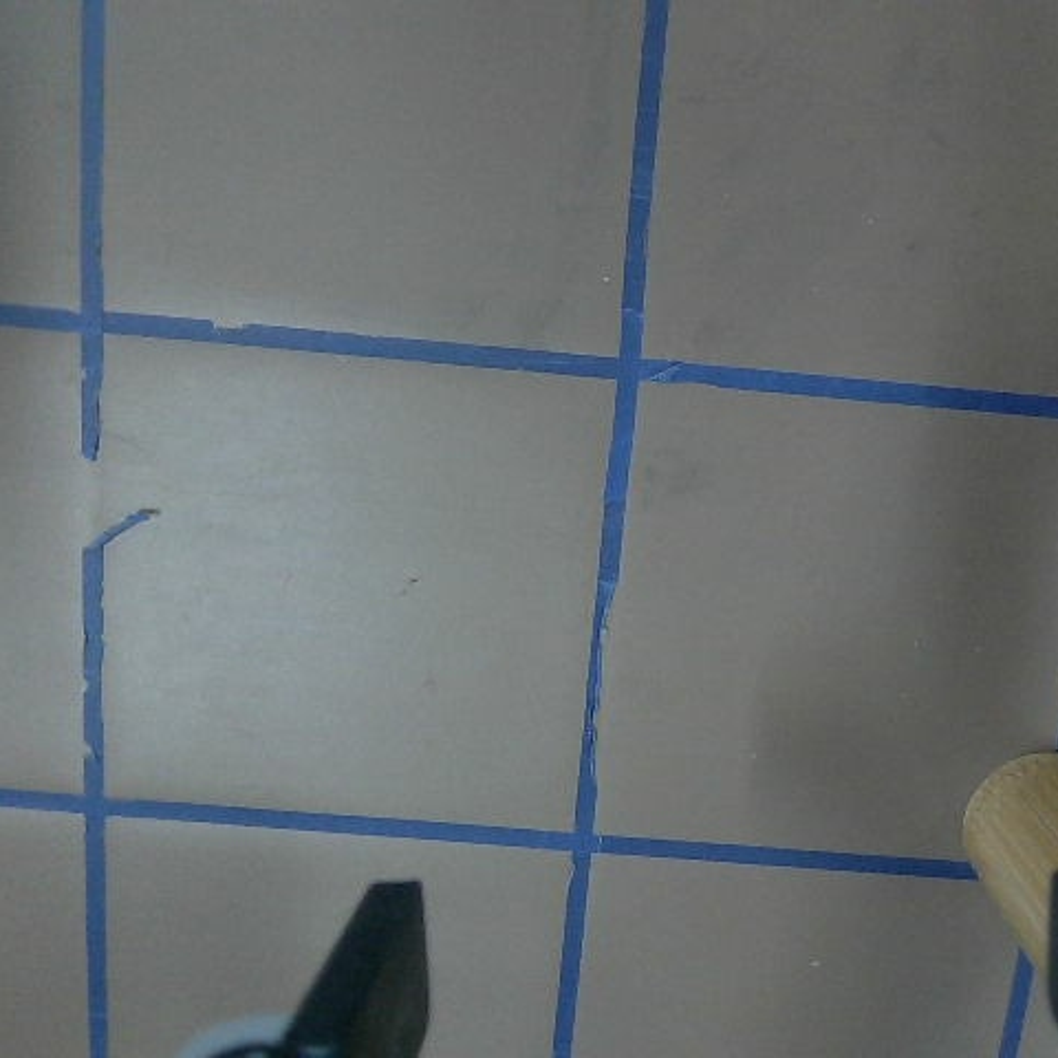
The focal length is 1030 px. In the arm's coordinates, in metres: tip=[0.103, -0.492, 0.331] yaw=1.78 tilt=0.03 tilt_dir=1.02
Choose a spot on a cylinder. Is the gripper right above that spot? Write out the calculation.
Cylinder: at (1043, 816)
Spot straight below the gripper: (666, 557)
Offset right in the picture: about 0.168 m
Offset up in the picture: about -0.115 m
Picture right, in the arm's axes = (cos(yaw), sin(yaw)) = (cos(1.78), sin(1.78)) = (-0.208, 0.978)
Picture up, in the arm's axes = (-sin(yaw), cos(yaw)) = (-0.978, -0.208)
Move = offset right * picture right + offset up * picture up = 0.168 * (-0.208, 0.978) + (-0.115) * (-0.978, -0.208) = (0.078, 0.188) m
Target = tip + move = (0.103, -0.492) + (0.078, 0.188) = (0.181, -0.304) m
Length of the move = sqrt(0.078^2 + 0.188^2) = 0.204 m
Lined up (within 0.02 m)? 0.204 >= 0.02, so no
